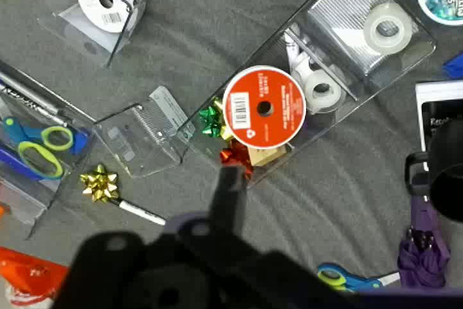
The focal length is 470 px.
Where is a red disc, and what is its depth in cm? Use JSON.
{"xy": [263, 101], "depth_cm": 57.0}
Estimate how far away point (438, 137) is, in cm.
55.4
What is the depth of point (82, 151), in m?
0.781
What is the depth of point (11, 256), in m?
1.094
